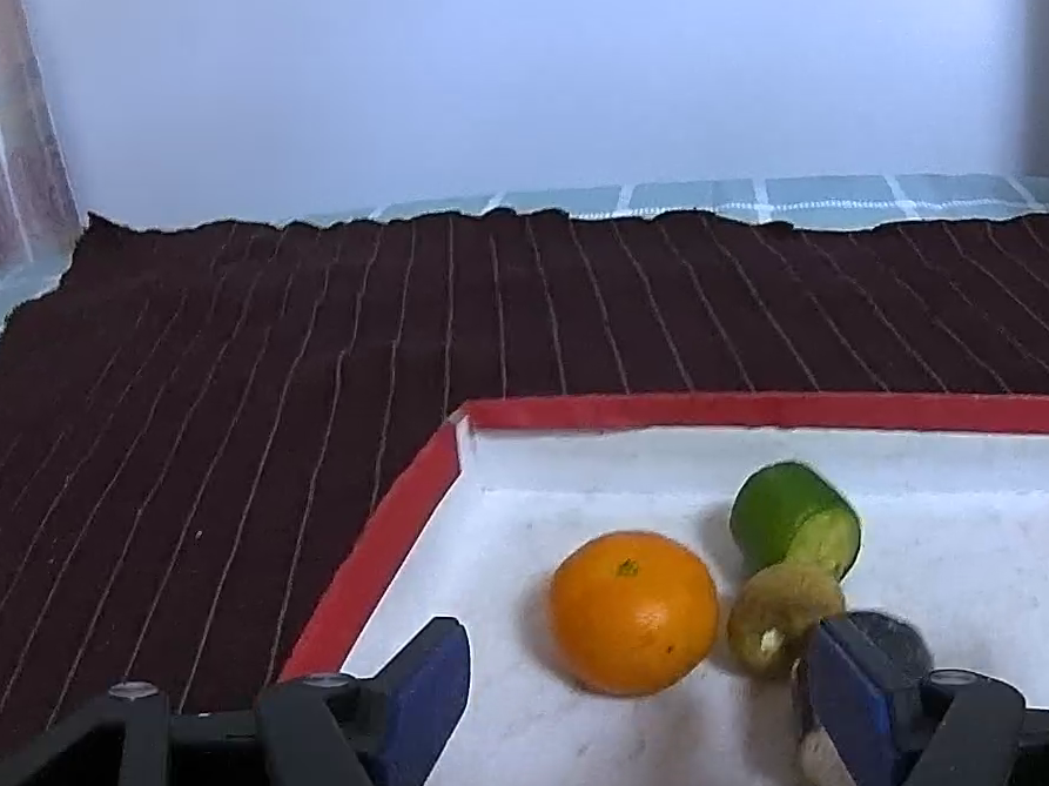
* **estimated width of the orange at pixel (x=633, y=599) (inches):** 1.6
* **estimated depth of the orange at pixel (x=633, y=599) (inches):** 8.0
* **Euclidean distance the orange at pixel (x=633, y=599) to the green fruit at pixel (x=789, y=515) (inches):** 2.0
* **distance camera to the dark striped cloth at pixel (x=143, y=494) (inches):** 12.0
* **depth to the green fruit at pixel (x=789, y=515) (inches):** 9.0
